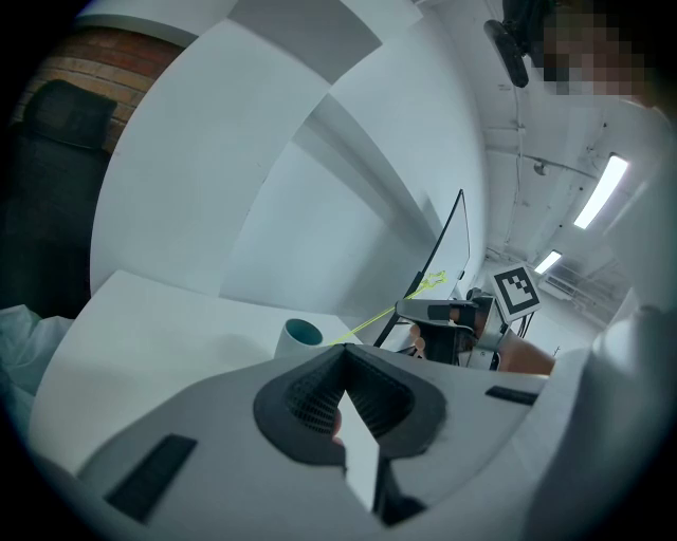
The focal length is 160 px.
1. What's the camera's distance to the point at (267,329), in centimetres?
40.0cm
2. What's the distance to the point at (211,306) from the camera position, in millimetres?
345mm
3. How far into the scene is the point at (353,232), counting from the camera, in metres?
0.834m
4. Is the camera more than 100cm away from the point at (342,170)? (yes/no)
no
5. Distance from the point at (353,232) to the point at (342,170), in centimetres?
31.7cm
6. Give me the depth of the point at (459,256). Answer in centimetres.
119.6cm
